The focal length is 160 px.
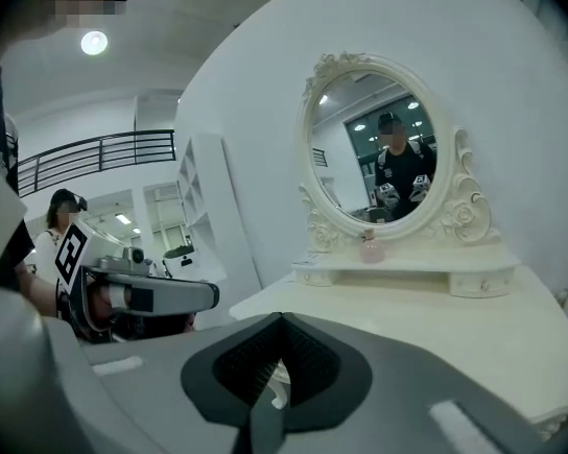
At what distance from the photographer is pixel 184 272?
1959 millimetres

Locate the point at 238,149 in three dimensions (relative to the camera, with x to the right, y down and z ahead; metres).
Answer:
(-0.326, -0.559, 1.067)

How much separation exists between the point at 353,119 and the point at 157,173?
352.1 cm

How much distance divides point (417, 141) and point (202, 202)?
135.4 centimetres

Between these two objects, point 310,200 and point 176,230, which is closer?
point 310,200

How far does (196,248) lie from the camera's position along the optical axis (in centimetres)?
167.4

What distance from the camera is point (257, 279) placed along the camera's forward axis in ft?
4.06

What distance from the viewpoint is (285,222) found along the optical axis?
2.830 ft

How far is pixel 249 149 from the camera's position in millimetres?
972

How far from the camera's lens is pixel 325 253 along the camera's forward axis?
0.67 meters

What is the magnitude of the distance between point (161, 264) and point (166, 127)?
306.3cm

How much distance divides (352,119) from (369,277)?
0.58 meters

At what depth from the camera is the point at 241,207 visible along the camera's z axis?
1.20m

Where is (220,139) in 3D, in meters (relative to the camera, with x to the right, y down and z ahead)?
(-0.531, -0.746, 1.208)

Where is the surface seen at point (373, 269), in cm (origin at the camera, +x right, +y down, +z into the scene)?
(26.1, 12.2, 41.2)

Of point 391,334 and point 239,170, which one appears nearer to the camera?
point 391,334

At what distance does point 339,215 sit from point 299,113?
455mm

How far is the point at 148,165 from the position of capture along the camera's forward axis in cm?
249.3

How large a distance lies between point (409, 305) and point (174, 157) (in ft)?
13.47

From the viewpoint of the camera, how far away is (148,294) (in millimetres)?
100

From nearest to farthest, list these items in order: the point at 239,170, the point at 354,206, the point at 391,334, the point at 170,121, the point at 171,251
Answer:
1. the point at 391,334
2. the point at 354,206
3. the point at 239,170
4. the point at 171,251
5. the point at 170,121

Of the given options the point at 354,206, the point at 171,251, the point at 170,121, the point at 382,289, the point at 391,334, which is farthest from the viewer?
the point at 170,121

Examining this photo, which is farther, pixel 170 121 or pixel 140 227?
pixel 170 121
